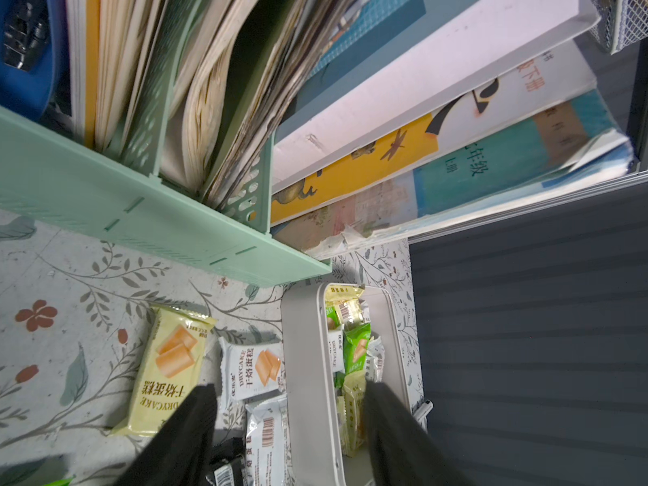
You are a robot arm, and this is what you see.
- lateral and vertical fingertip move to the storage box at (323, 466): 3.4 centimetres right and 19.6 centimetres down
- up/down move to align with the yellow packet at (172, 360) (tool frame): 7.0 centimetres down
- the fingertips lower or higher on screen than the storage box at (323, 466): higher
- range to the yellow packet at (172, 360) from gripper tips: 13.1 centimetres
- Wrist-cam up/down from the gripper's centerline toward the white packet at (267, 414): down
